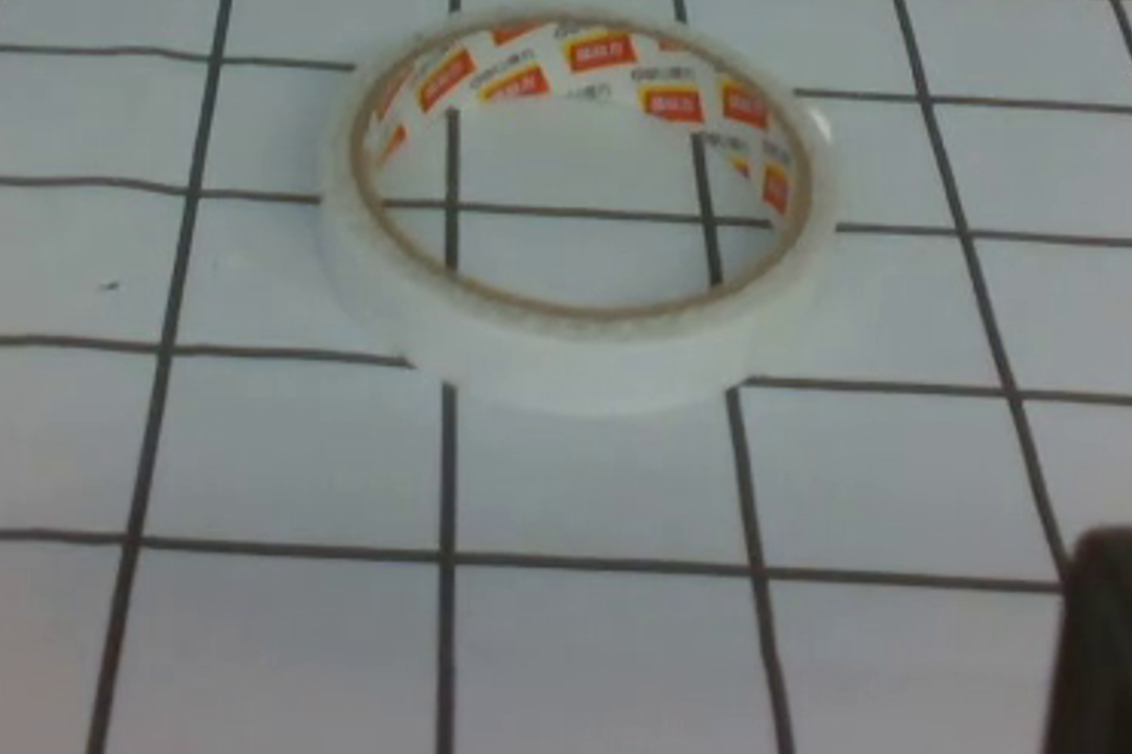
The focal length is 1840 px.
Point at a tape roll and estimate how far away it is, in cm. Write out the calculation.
Location: (504, 343)
Opposite edges: (321, 210), (834, 210)
Size in pixels = 834 − 321 = 513 px
Actual size ≈ 9.2 cm
Distance = focal length × actual size / size in pixels = 1840 × 9.2 / 513 = 33.0 cm
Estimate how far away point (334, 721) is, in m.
0.27
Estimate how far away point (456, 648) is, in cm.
28.1
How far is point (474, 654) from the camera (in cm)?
28.0
